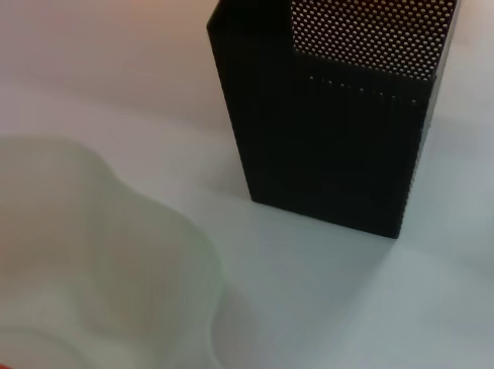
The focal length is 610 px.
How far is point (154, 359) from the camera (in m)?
0.251
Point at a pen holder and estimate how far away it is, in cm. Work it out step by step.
Position in the image: (330, 81)
Edges: (218, 70), (429, 120)
Apparent size = sqrt((429 - 218)^2 + (120 - 70)^2) = 217 px
Physical size: about 7.1 cm
Distance = focal length * physical size / apparent size = 610 * 7.1 / 217 = 20.0 cm
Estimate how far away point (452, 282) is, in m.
0.264
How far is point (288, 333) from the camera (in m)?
0.258
